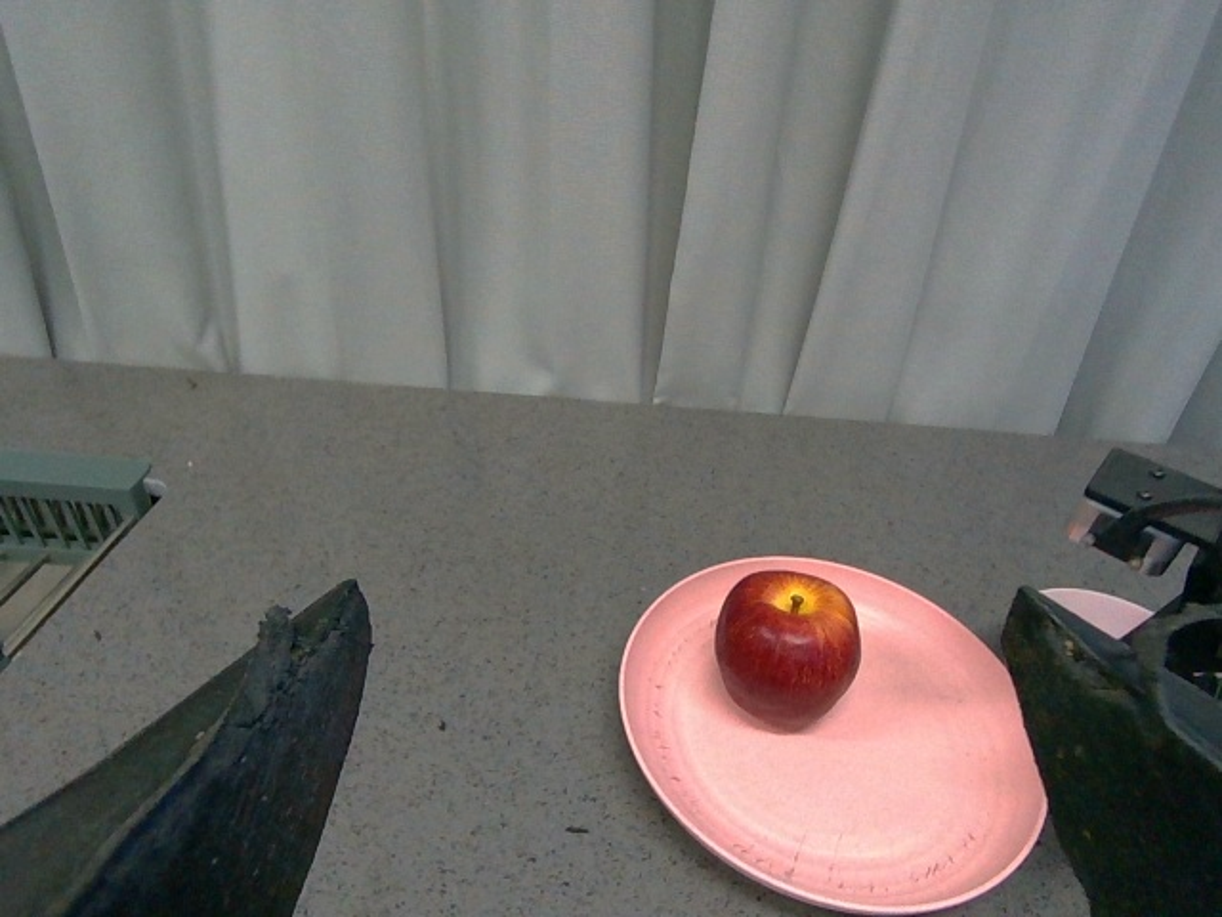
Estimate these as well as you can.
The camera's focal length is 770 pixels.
The apple measures 8 cm across.
The picture puts the apple at a depth of 39 cm.
